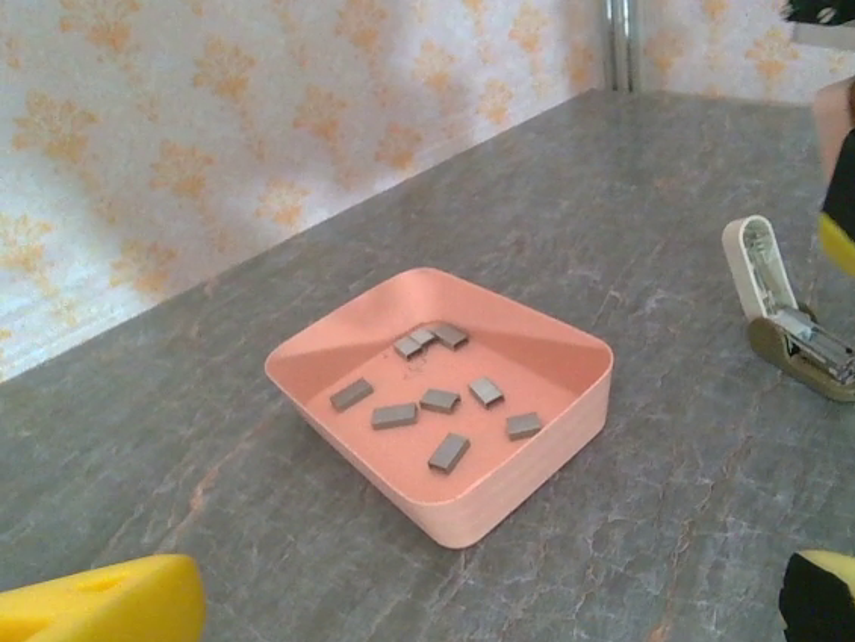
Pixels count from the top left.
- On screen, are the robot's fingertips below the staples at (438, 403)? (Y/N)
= Y
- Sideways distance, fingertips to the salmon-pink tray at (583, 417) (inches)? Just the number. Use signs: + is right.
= +2
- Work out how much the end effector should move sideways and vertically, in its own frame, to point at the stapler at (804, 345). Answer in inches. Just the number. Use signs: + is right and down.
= [+7, +2]
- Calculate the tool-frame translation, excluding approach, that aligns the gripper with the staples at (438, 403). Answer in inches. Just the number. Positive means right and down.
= [-1, +4]
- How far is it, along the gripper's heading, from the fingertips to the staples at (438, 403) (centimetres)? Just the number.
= 24
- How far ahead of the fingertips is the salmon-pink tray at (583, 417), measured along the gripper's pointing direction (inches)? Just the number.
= 7
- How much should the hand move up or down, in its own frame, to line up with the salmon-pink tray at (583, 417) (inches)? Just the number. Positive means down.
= +3
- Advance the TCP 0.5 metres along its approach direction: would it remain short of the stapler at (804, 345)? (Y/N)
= N
